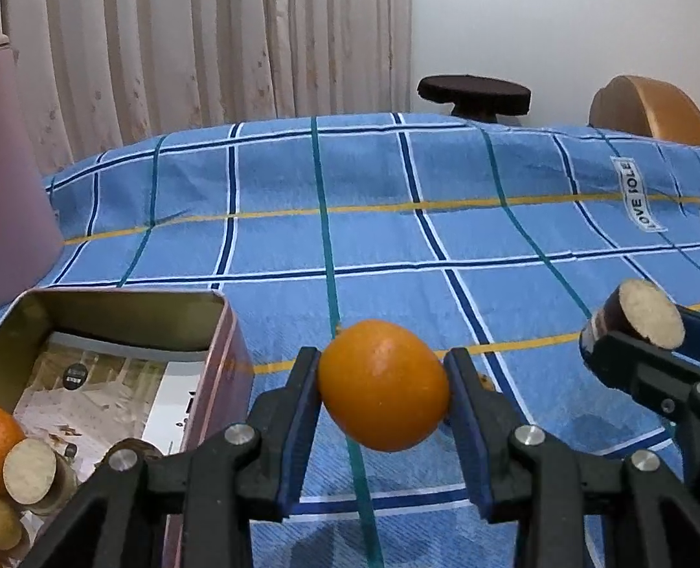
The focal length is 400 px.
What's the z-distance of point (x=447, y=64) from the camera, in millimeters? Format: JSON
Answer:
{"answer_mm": 2198}
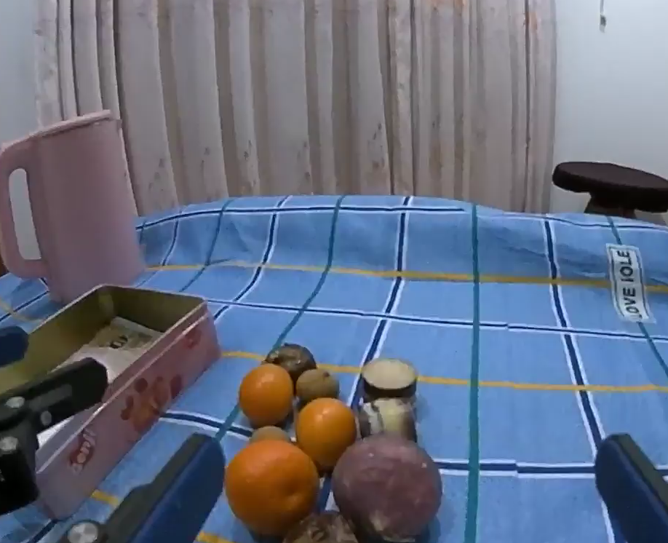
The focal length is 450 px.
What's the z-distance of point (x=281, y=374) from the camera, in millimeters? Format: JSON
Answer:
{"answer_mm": 272}
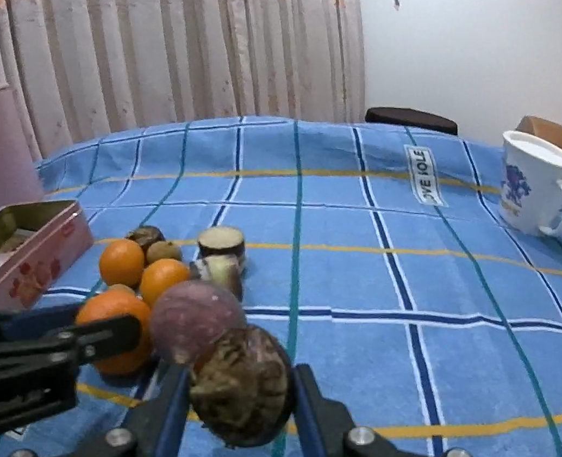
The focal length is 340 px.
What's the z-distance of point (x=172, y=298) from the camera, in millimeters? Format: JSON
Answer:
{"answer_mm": 146}
